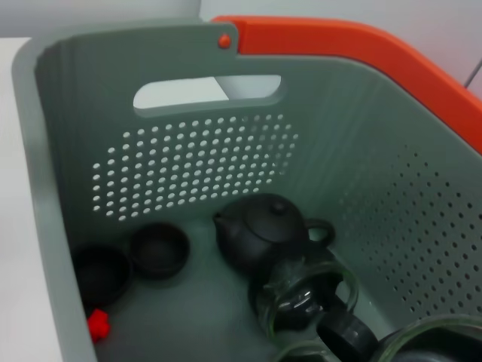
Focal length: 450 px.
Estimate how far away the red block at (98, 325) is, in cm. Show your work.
Real span ≈ 2.0 cm
Opposite edges: (95, 309), (101, 338)
Apparent span = √((101 − 95)² + (338 − 309)²) = 30 px
Depth = focal length × real span / apparent span = 450 × 2.0 / 30 = 30.0 cm
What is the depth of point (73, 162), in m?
0.289
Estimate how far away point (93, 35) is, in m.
0.240
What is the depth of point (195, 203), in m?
0.387
